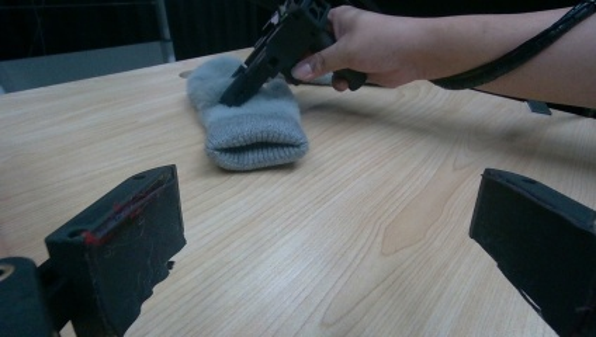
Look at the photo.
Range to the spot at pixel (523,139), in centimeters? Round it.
approximately 32 centimeters
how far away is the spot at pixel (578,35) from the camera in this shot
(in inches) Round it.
approximately 9 inches
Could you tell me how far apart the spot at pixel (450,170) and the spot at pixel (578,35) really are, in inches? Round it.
approximately 5 inches
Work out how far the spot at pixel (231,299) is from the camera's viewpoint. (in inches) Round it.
approximately 6 inches
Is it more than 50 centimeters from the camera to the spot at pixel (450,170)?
no
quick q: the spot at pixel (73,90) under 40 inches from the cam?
yes
